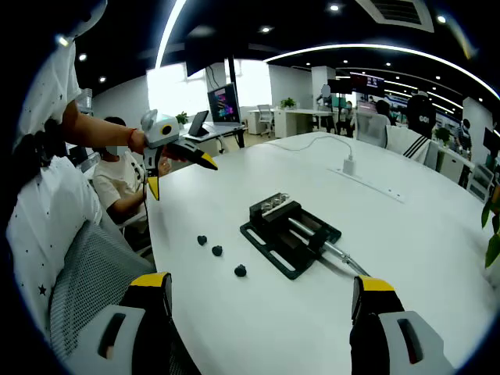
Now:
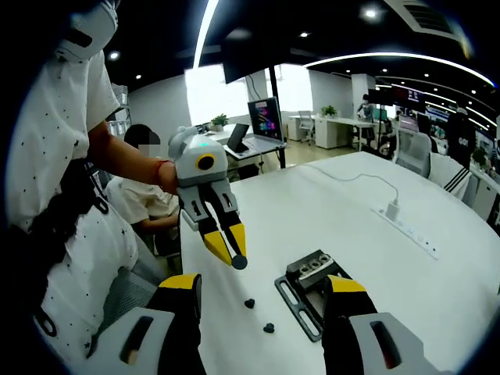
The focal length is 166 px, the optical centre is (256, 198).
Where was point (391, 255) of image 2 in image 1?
[354, 200]
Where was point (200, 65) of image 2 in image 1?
[162, 64]
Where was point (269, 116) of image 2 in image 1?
[228, 102]
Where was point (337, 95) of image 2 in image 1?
[297, 88]
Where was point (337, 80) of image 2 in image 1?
[297, 73]
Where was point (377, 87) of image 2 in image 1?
[337, 78]
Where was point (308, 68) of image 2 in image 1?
[268, 63]
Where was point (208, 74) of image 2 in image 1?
[170, 74]
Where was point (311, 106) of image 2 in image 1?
[270, 101]
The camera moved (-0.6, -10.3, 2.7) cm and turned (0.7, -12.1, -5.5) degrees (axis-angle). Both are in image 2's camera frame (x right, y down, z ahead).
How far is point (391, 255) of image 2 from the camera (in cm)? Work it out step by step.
In image 1: (354, 200)
Lens distortion: too large to triangulate
Estimated depth ≈ 28.8 cm
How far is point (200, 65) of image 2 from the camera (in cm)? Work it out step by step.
In image 1: (162, 64)
Lens distortion: too large to triangulate
Estimated depth ≈ 296.2 cm
